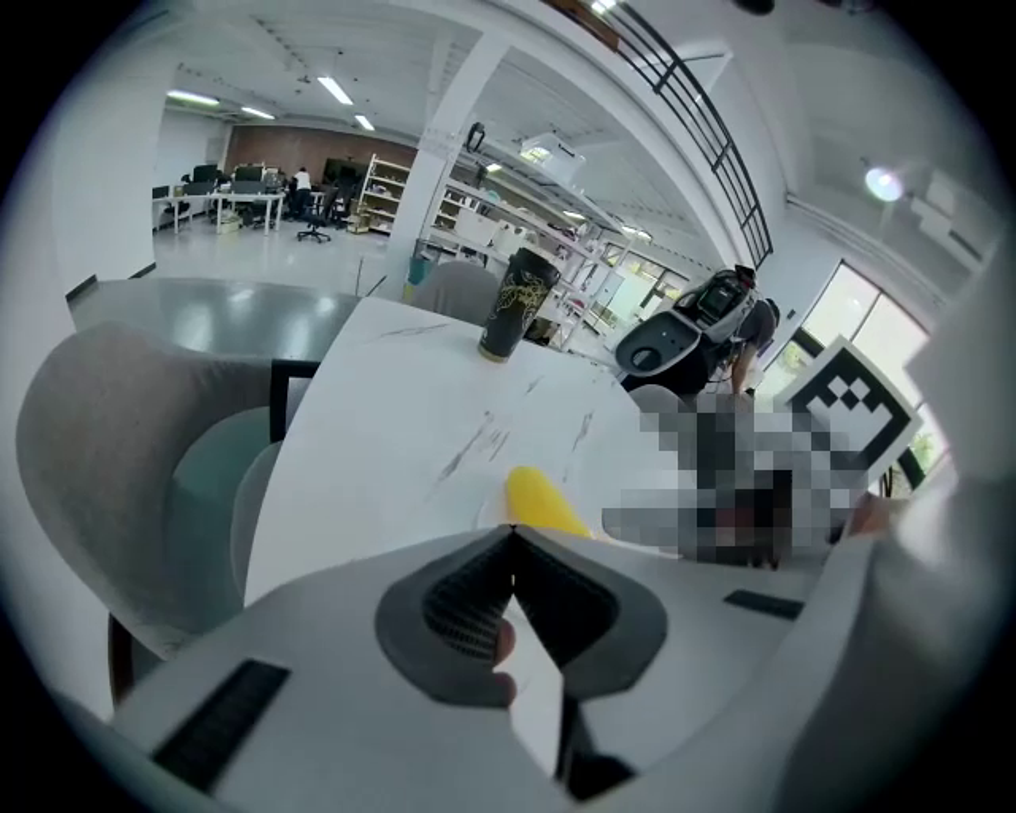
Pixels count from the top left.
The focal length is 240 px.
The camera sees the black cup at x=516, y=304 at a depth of 36.2 cm.
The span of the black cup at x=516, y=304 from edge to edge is 6.7 cm.
